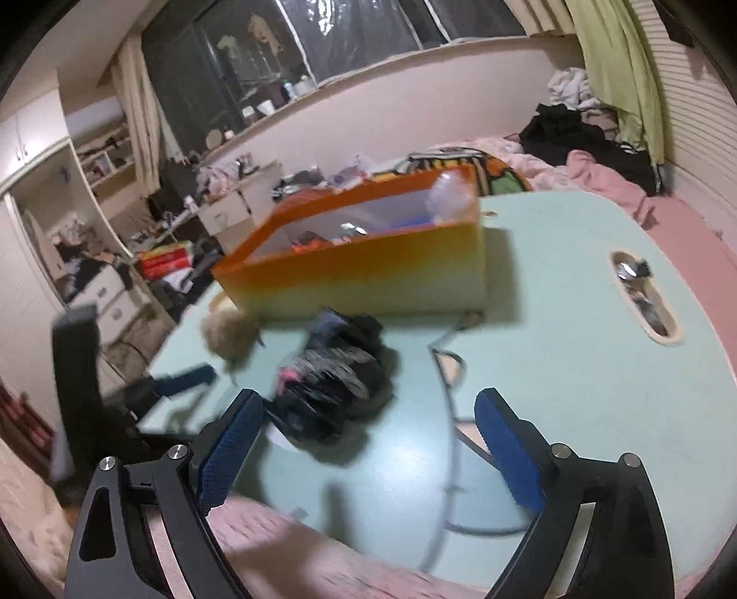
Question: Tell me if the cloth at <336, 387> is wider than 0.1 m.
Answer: no

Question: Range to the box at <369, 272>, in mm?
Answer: 177 mm

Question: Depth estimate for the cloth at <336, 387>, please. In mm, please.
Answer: 141 mm

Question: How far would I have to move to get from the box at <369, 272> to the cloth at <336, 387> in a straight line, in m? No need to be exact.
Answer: 0.08 m

